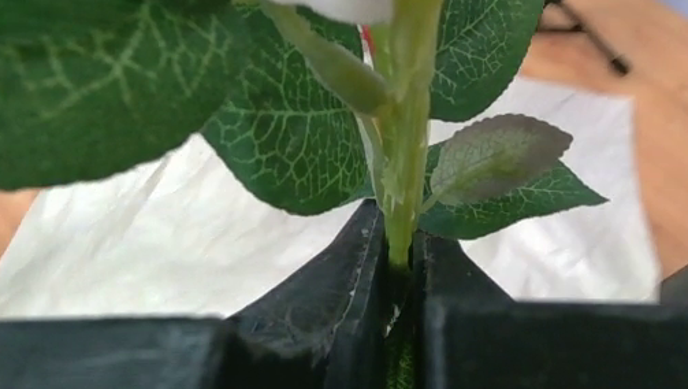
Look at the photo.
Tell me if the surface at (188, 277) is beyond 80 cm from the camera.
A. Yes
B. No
B.
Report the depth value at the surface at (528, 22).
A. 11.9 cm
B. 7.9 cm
A.
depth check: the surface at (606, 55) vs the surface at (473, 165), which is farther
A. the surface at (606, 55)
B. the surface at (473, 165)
A.
